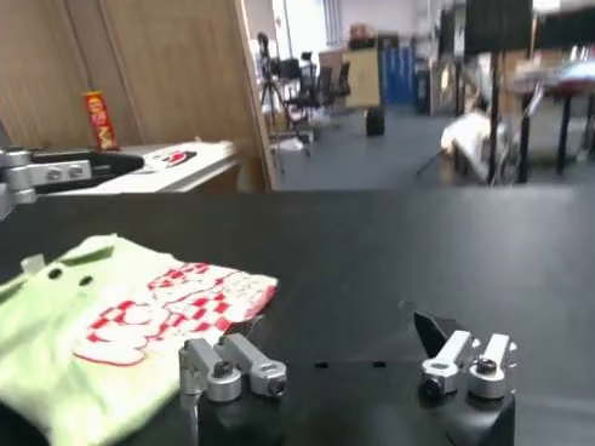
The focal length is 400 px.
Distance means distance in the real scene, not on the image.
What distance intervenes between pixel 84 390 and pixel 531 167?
3563mm

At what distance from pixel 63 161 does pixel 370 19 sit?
714.3 centimetres

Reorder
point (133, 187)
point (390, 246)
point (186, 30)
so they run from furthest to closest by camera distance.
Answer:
point (186, 30)
point (133, 187)
point (390, 246)

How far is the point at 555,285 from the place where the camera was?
346mm

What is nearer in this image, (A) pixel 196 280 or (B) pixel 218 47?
(A) pixel 196 280

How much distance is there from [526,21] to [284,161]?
300.4cm

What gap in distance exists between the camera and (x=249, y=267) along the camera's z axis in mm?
477

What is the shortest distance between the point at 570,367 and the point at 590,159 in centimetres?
369.5

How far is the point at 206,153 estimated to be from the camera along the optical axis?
116.5cm

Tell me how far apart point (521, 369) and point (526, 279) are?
12.3cm

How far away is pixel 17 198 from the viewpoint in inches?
7.85

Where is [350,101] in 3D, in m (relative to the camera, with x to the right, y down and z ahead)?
(0.950, -2.145, 7.017)

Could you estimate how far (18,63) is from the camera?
6.067 ft

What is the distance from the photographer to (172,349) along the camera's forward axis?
30.6 centimetres

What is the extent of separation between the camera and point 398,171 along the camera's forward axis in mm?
3610

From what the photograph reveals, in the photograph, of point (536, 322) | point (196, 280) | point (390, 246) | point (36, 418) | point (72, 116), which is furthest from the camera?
point (72, 116)

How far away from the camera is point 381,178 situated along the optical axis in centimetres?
348.0

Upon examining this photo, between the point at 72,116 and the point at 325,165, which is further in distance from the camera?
the point at 325,165

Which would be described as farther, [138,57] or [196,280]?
[138,57]

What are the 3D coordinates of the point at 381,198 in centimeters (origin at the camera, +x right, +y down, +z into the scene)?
(13.2, -3.9, 62.1)

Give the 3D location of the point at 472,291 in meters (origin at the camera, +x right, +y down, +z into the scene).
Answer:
(0.162, 0.064, 0.359)

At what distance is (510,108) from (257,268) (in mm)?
3615

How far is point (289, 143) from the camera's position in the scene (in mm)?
5324
